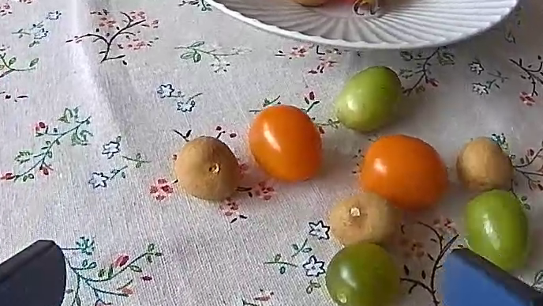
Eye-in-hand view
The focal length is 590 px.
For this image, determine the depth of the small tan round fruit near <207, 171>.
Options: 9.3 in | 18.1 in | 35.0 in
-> 9.3 in
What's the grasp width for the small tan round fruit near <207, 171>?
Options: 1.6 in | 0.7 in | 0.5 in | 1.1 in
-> 1.1 in
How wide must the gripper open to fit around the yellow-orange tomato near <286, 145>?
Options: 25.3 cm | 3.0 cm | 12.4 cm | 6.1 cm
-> 3.0 cm
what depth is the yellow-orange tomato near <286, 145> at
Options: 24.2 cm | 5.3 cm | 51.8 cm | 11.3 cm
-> 24.2 cm
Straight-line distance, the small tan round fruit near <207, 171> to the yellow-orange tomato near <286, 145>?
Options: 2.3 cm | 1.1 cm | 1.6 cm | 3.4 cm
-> 3.4 cm
